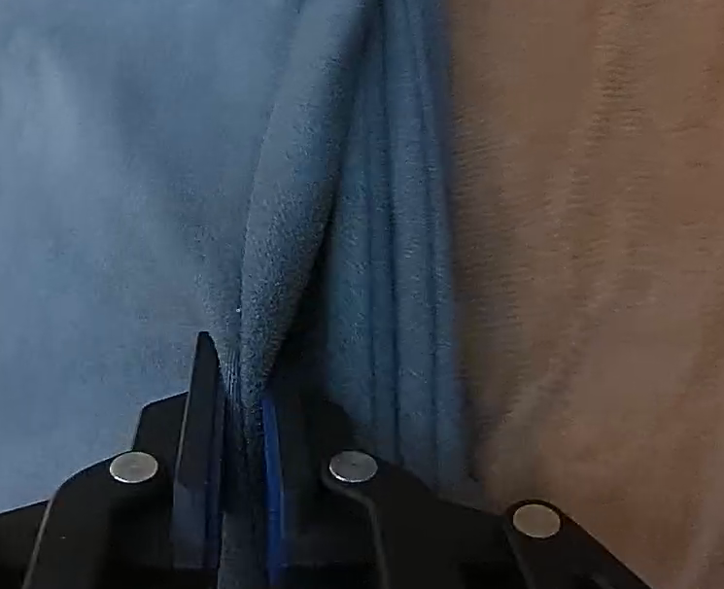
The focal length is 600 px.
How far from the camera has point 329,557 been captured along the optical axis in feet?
0.240

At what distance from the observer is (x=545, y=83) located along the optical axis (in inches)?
5.96

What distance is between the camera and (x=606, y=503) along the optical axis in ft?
0.431

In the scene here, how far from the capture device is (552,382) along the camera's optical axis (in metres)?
0.140

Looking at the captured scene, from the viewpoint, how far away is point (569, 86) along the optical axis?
14.9 centimetres

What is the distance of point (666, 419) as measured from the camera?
0.423ft

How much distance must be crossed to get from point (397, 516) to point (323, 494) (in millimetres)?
12

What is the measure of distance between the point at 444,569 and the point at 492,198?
104mm

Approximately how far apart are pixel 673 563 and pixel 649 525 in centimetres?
1.2

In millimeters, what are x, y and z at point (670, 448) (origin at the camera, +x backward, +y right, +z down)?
(-128, 70, 37)

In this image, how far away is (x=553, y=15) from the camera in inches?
6.00

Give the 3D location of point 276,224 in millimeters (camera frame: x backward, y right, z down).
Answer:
(-128, -18, -14)

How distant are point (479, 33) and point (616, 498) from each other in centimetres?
12.3

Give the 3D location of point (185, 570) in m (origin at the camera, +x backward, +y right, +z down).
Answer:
(-0.067, -0.019, 0.033)

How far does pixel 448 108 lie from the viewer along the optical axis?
157 millimetres

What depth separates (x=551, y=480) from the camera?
13.6 cm
